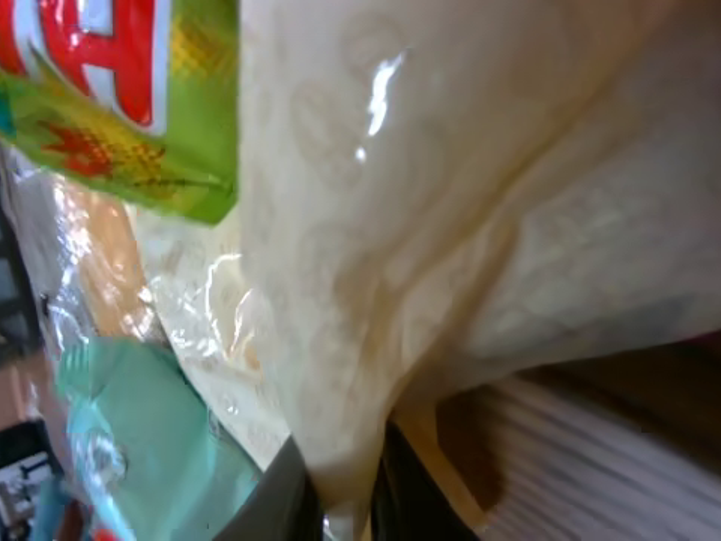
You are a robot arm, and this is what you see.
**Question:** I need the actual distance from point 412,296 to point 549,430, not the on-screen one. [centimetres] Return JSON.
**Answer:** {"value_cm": 5.0}

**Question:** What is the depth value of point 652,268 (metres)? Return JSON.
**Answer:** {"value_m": 0.066}

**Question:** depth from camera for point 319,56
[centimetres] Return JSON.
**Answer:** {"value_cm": 6.5}

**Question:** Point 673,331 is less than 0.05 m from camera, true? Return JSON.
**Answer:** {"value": false}

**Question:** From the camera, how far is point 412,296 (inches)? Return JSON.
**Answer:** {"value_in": 2.9}

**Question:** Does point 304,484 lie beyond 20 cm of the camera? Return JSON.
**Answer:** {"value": false}

